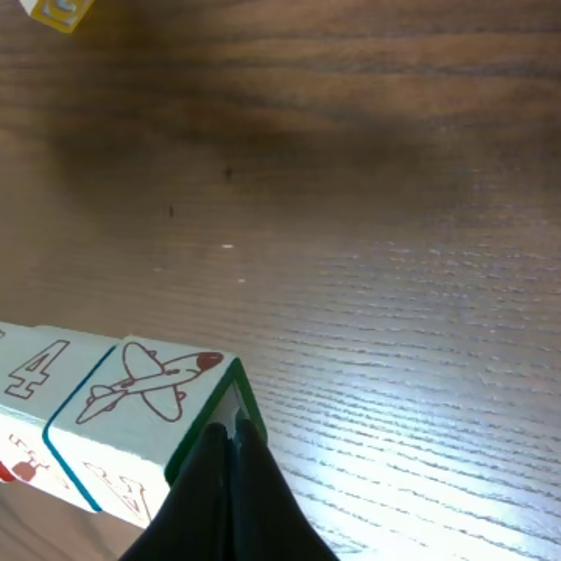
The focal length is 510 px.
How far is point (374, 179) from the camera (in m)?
0.203
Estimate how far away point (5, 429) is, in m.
0.108
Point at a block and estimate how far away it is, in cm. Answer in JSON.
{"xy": [164, 387], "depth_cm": 10.0}
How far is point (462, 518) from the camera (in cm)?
19.3
